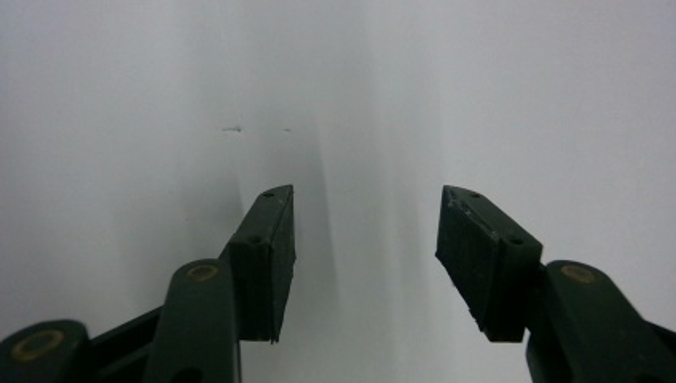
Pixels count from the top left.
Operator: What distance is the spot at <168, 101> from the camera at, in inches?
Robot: about 4.6in
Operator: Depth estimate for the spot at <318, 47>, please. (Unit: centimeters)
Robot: about 13.3cm
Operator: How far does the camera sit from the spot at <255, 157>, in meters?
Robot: about 0.130m
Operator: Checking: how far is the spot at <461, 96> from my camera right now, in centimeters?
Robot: about 16.0cm
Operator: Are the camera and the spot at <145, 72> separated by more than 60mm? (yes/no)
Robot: yes
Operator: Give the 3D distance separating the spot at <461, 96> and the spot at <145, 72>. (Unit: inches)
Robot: about 5.1in
